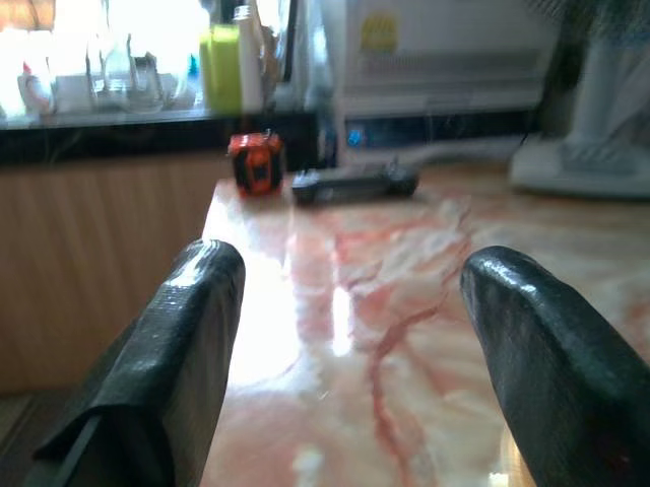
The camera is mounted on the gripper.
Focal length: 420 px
[request] Tell me the distance from the camera to the tabletop near [406, 305]. Write numbers in words.
[reply] Thirty-five centimetres.
[request] Tell me the distance from the camera to the spot at pixel [371, 365]. Write numbers in words.
[reply] Twenty-eight centimetres.
[request] Tell me the distance from the camera to the spot at pixel [473, 237]. Write numbers in words.
[reply] Forty-six centimetres.
